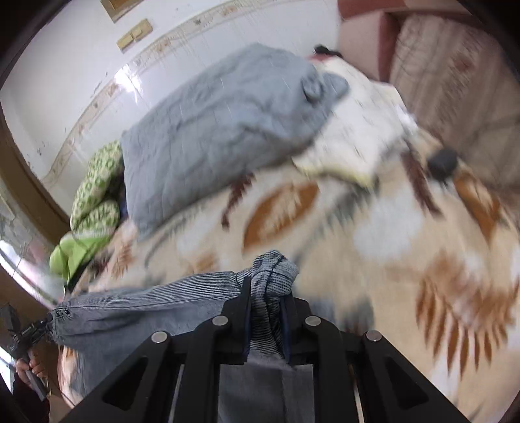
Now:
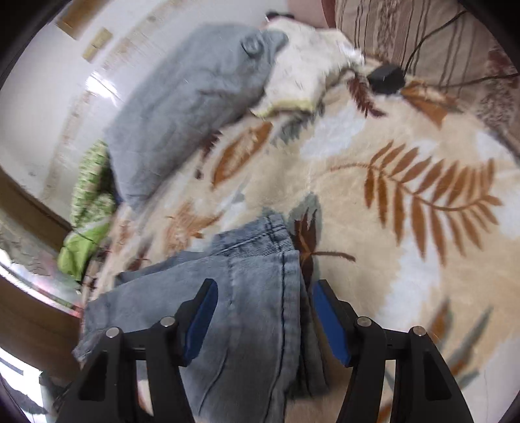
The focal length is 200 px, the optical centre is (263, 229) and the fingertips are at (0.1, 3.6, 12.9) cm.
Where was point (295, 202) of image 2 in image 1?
[347, 302]
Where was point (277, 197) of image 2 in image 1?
[326, 292]
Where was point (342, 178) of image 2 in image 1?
[396, 284]
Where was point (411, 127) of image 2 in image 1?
[464, 235]
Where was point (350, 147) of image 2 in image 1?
[407, 249]
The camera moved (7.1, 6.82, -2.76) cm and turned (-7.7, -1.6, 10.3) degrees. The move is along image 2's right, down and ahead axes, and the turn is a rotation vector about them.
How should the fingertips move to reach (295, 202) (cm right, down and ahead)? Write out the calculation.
Match in image 1: (347, 302)
Lens distortion: too large to triangulate
Depth by eye ≈ 22.9 cm
Right of the camera = (x − centre x) × depth ÷ focal length = (295 − 263) × 22.9 ÷ 200 = 3.7 cm
Down from the camera = (y − centre y) × depth ÷ focal length = (202 − 229) × 22.9 ÷ 200 = -3.1 cm
Offset = (right, down, depth) − fingertips = (3.7, -3.1, 22.9) − (0.1, 3.6, 12.9) = (3.6, -6.7, 10.0) cm
Would closing now pinch that exact spot? no
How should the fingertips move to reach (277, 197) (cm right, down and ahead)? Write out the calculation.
Match in image 1: (326, 292)
Lens distortion: too large to triangulate
Depth by eye ≈ 23.6 cm
Right of the camera = (x − centre x) × depth ÷ focal length = (277 − 263) × 23.6 ÷ 200 = 1.7 cm
Down from the camera = (y − centre y) × depth ÷ focal length = (197 − 229) × 23.6 ÷ 200 = -3.8 cm
Offset = (right, down, depth) − fingertips = (1.7, -3.8, 23.6) − (0.1, 3.6, 12.9) = (1.6, -7.4, 10.7) cm
Would closing now pinch that exact spot? no
